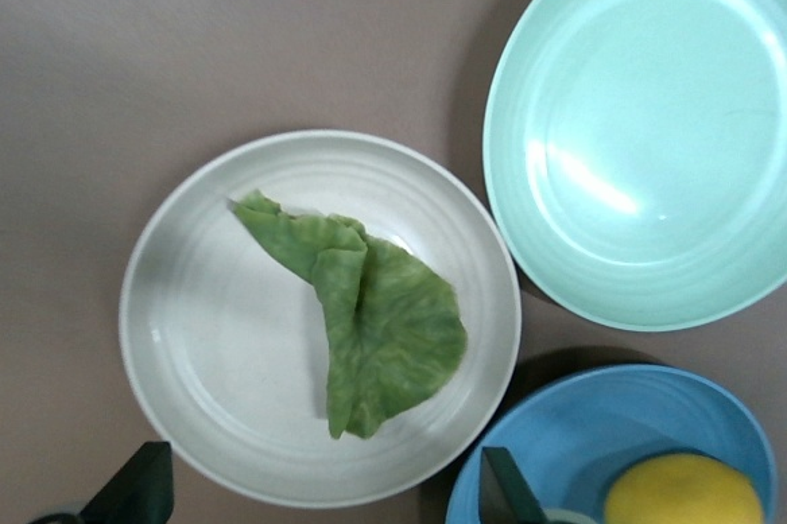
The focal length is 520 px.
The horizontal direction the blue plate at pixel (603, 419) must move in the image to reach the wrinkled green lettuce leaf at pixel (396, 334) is left.
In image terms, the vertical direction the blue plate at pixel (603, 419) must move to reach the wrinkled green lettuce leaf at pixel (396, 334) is up.
